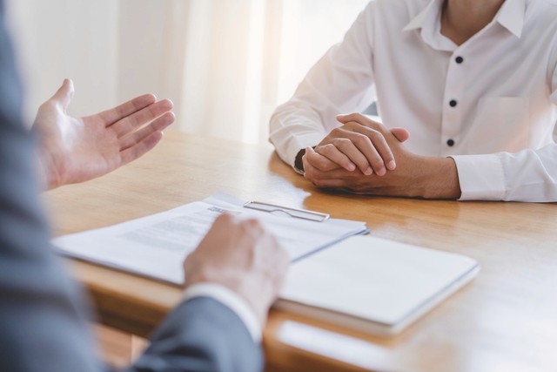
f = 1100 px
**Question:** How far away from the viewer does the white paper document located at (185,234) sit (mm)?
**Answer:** 1149 millimeters

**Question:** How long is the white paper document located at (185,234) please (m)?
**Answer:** 0.320 meters

